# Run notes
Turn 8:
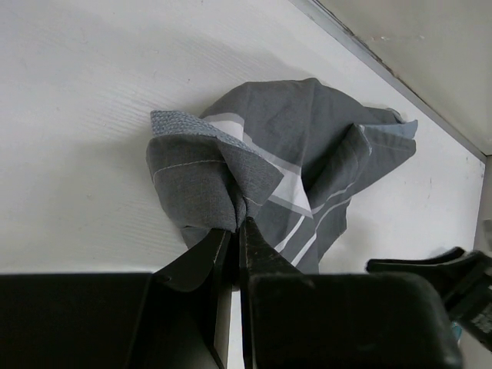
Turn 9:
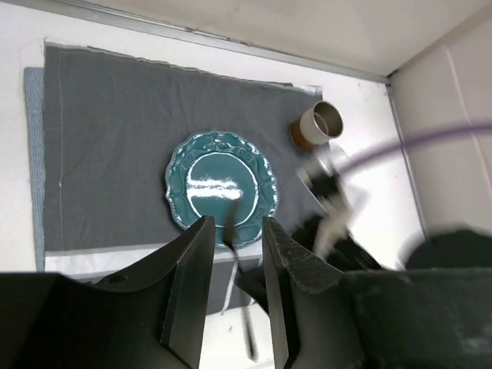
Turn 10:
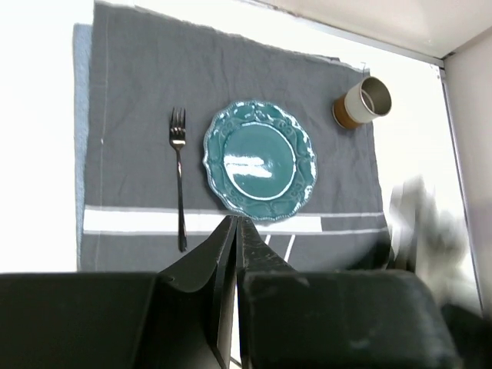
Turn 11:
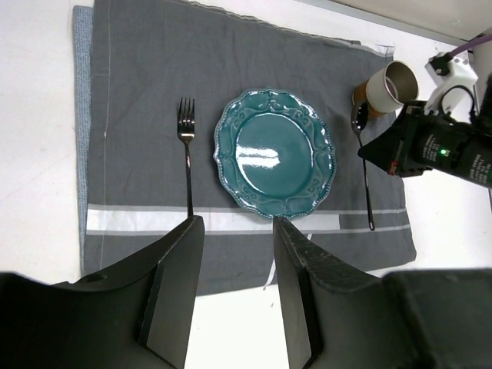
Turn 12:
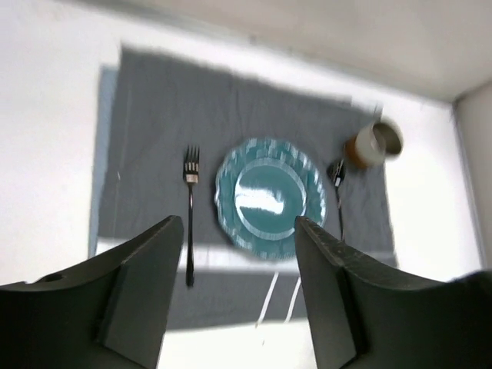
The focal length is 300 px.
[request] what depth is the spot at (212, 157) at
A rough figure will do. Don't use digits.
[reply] Four hundred eighty-six millimetres.
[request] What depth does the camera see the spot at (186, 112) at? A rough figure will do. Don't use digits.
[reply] Four hundred eighty-eight millimetres.
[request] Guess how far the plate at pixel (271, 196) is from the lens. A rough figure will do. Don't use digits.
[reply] Five hundred ten millimetres.
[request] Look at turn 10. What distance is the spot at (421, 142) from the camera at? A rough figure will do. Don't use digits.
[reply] Six hundred ninety-three millimetres.
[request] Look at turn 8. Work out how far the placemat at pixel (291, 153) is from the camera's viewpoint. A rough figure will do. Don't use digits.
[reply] Three hundred forty-three millimetres.
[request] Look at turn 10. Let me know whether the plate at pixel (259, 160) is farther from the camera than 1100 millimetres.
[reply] No.
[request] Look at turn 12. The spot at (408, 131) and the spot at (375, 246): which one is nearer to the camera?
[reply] The spot at (375, 246).
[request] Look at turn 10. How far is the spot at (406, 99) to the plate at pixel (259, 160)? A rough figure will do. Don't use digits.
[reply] Four hundred thirty-three millimetres.
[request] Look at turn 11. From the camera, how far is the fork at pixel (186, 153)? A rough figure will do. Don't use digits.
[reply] Four hundred thirteen millimetres.
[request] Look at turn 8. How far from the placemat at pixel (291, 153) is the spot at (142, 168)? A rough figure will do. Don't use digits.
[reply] One hundred sixty-three millimetres.
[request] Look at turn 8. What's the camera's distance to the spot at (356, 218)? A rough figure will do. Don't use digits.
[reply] Four hundred sixty millimetres.
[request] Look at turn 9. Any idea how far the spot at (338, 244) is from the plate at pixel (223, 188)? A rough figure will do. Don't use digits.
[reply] Three hundred seven millimetres.
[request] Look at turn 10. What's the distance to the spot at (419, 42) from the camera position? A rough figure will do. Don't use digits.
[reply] Seven hundred forty-two millimetres.
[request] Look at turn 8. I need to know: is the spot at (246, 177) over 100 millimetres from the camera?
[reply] Yes.
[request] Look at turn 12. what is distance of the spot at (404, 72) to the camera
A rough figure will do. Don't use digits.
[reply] Seven hundred eight millimetres.
